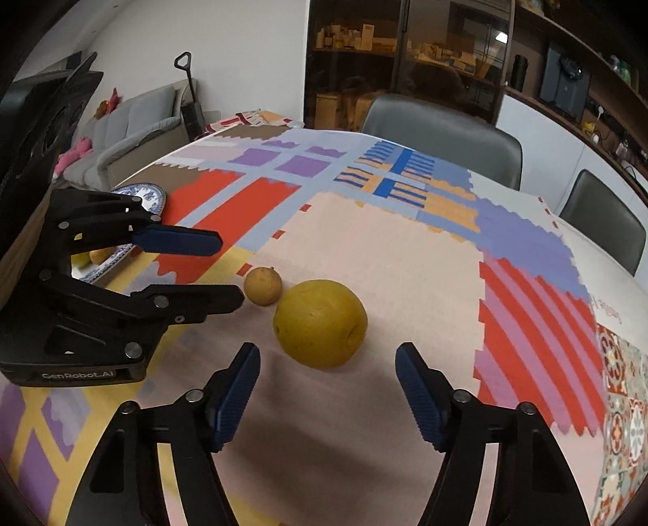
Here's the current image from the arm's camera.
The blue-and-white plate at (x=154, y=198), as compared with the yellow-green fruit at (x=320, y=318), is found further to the left in the image.
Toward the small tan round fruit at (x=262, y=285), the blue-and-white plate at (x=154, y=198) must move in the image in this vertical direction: down.
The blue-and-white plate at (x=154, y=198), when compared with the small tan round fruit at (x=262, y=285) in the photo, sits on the left.
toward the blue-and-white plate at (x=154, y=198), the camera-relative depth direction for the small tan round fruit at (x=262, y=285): farther
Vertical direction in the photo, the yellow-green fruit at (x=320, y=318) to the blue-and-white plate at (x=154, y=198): up.
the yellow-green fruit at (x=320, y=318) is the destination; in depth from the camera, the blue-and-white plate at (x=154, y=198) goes closer
